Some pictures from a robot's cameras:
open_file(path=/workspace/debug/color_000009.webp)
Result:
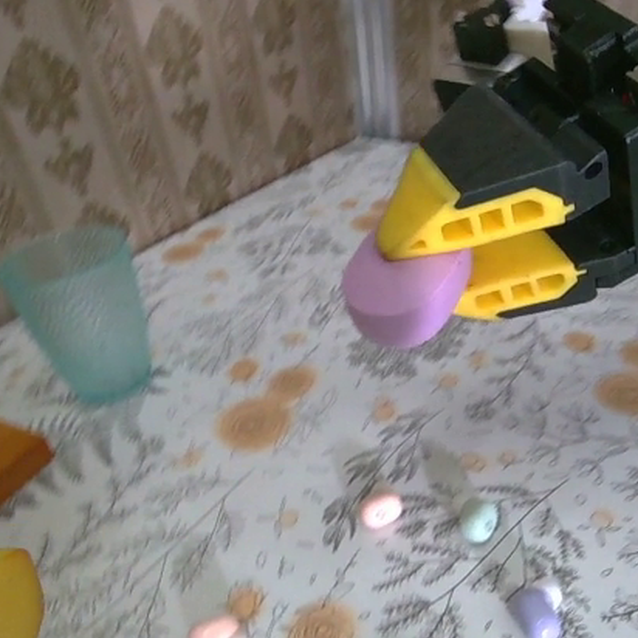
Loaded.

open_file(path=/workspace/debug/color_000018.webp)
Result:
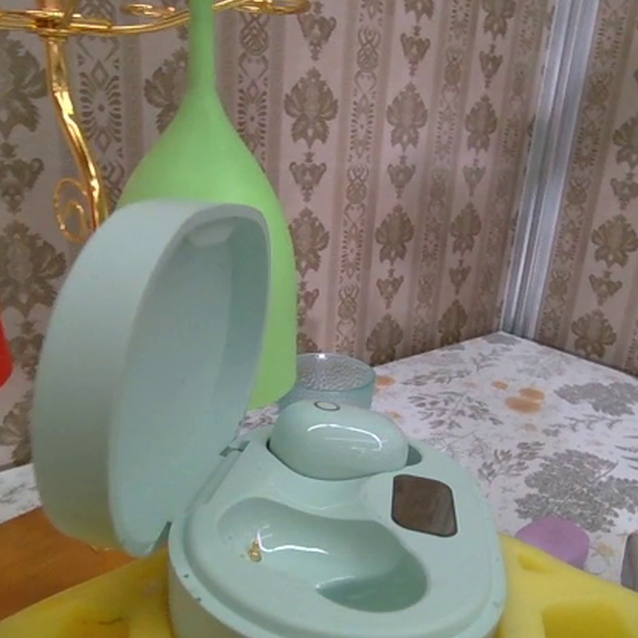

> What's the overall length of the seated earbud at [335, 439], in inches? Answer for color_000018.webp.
0.8 inches
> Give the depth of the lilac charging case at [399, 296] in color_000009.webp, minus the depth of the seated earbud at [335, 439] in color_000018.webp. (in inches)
4.9 inches
